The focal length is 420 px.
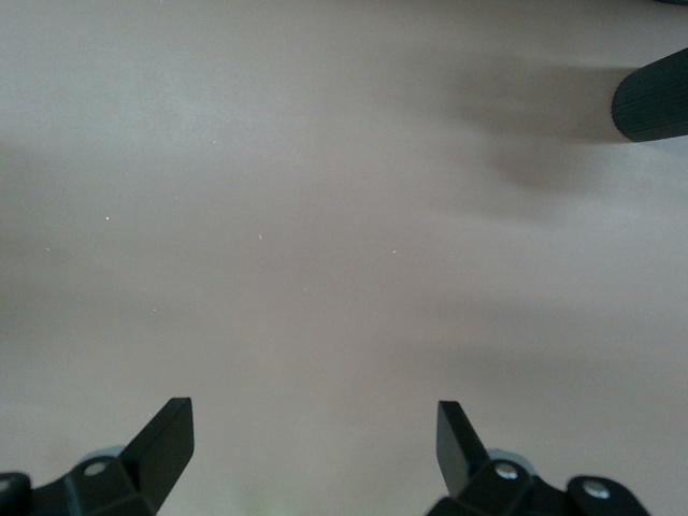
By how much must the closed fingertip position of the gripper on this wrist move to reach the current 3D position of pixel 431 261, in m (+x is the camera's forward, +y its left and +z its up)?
(0.429, -0.132, 0.057)

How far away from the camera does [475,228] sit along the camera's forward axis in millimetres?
583

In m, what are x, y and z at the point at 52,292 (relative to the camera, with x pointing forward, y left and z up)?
(0.612, 0.438, -0.049)

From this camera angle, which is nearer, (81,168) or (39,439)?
(81,168)

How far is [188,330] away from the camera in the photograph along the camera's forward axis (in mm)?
617

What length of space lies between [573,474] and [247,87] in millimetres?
751

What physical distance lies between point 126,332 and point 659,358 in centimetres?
79.3

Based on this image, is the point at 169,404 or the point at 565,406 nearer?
the point at 169,404

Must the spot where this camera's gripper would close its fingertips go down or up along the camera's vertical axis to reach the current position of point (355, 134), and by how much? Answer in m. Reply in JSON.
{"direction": "up", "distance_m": 0.230}

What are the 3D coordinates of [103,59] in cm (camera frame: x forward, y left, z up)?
(55.6, 32.8, 27.0)

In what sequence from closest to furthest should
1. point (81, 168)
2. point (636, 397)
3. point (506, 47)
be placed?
1. point (506, 47)
2. point (81, 168)
3. point (636, 397)

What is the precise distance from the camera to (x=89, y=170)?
0.581 meters

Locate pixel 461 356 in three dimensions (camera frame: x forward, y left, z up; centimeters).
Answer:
(61.4, -17.0, -14.3)

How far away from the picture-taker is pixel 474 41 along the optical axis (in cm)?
54.3

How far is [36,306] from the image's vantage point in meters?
0.617

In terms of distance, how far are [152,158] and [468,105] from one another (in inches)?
17.32

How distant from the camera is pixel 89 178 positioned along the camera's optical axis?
0.583m

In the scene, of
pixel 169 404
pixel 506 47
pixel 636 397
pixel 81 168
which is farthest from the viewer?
pixel 636 397

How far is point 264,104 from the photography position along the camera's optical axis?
1.843 feet

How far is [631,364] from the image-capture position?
61.1 centimetres

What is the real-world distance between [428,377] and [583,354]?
23.0 centimetres

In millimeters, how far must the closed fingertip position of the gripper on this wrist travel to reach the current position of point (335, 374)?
474

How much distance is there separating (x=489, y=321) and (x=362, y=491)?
0.336 meters

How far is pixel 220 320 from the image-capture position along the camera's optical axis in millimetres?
614

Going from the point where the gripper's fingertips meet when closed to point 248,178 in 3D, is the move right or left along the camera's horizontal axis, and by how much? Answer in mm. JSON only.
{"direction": "left", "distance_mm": 125}

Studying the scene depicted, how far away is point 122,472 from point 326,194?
1.621 ft

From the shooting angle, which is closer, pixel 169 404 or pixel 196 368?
pixel 169 404
